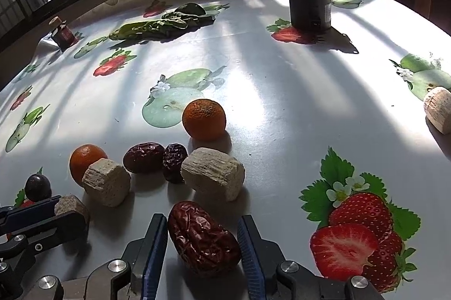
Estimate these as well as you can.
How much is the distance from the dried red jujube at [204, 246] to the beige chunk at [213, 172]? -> roughly 4.3 cm
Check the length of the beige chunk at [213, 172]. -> roughly 3.7 cm
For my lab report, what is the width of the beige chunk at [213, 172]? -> roughly 2.5 cm
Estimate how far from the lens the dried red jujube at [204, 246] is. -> roughly 10.1 cm
